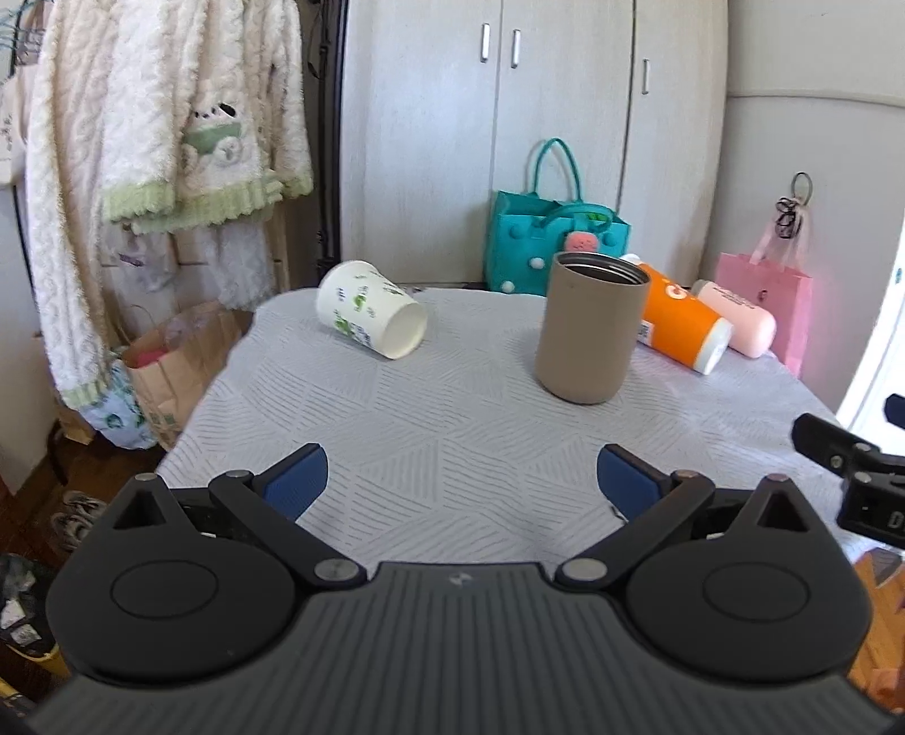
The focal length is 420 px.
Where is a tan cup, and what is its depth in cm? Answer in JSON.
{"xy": [595, 294], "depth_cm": 27.3}
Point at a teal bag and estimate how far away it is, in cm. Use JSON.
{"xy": [529, 228], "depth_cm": 81.1}
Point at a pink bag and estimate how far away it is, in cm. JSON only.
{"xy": [768, 284], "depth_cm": 81.2}
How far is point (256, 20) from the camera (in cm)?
53.9
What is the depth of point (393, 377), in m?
0.34
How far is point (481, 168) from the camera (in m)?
0.93
